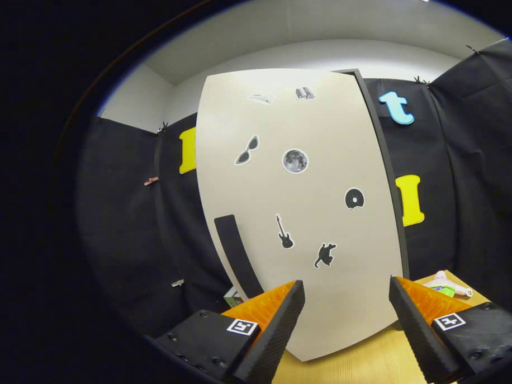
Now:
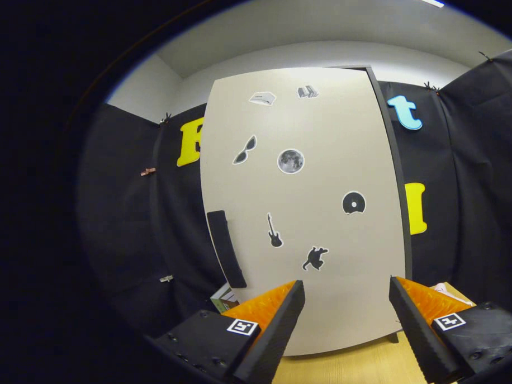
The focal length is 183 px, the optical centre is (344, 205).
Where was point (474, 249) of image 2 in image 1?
[473, 236]
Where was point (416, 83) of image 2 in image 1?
[406, 78]
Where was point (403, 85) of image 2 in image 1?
[394, 81]
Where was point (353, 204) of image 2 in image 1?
[354, 199]
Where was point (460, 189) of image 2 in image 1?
[455, 179]
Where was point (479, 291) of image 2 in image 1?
[481, 278]
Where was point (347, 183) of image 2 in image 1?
[347, 180]
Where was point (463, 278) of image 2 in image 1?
[464, 266]
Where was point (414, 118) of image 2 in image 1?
[406, 112]
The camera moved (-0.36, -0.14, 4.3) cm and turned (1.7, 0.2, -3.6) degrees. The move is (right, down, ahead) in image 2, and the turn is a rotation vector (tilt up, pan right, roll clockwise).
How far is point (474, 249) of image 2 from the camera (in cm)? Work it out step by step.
Match in image 1: (473, 236)
Lens distortion: too large to triangulate
Depth ≈ 89.4 cm
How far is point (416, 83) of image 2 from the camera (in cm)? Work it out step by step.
Match in image 1: (406, 78)
Lens distortion: too large to triangulate
Depth ≈ 96.2 cm
